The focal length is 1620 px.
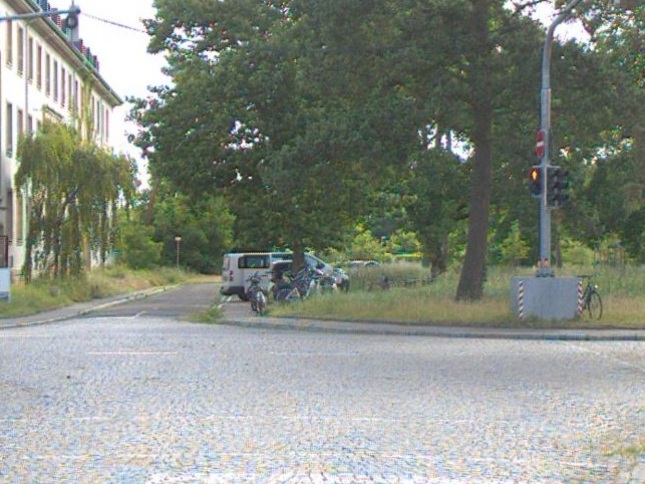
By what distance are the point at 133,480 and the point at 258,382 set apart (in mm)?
8911

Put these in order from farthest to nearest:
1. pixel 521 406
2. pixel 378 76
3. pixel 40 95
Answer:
pixel 40 95 → pixel 378 76 → pixel 521 406

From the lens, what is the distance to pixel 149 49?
188 ft

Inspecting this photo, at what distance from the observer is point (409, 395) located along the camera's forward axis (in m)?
18.5

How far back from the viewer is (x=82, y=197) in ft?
220

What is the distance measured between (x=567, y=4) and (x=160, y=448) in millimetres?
25592

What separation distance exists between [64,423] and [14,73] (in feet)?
182

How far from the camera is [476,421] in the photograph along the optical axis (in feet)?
51.4

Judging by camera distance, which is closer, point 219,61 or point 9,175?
point 219,61

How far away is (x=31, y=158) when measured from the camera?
65953 mm

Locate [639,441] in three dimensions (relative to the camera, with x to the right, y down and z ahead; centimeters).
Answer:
(286, 171, 1457)

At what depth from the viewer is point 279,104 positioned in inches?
2154

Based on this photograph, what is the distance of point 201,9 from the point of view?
55.8 m

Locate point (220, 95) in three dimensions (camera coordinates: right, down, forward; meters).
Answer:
(-3.45, -4.68, 54.55)

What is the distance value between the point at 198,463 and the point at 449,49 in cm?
3034

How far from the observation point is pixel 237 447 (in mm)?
13261

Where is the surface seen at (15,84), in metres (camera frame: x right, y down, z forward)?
(-13.13, -6.41, 69.43)

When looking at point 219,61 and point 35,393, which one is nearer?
point 35,393

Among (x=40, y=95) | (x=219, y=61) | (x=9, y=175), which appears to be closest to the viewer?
(x=219, y=61)

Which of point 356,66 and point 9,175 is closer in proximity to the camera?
point 356,66

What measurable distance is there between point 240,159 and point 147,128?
183 inches

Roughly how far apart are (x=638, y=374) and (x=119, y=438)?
10.6 m

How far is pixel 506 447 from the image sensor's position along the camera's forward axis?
13.6 metres
